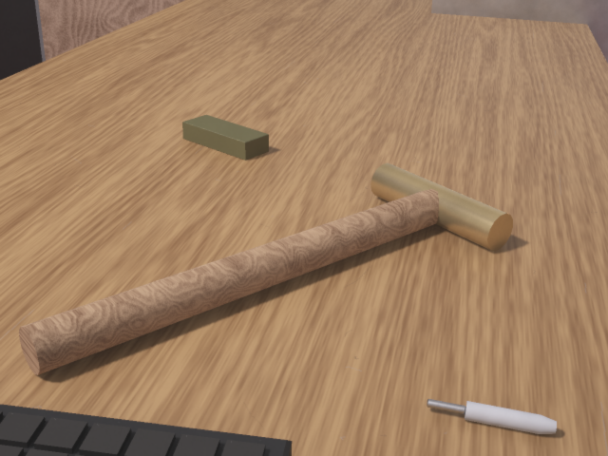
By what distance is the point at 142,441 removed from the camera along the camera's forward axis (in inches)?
12.08

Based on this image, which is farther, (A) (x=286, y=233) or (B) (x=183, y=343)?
(A) (x=286, y=233)

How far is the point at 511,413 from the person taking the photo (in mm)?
342

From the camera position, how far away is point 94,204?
1.805ft

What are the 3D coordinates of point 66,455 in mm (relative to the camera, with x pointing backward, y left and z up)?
(-298, 94, -90)

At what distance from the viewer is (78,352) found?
0.370m

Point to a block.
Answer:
(226,137)

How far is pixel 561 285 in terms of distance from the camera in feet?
1.522

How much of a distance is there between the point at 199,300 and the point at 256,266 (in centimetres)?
4.1

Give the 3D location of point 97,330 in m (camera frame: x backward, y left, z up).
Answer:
(-0.374, 0.102, -0.051)

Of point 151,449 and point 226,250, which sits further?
point 226,250

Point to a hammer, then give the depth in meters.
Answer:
(262, 268), 0.432 meters

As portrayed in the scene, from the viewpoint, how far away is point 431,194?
0.522 meters

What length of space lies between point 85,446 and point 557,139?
0.551m

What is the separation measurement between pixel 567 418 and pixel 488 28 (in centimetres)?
92.6

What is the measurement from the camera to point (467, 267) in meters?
0.481

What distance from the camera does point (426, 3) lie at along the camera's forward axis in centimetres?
136.6

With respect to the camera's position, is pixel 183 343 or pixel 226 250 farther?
pixel 226 250

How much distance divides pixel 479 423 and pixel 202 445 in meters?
0.129
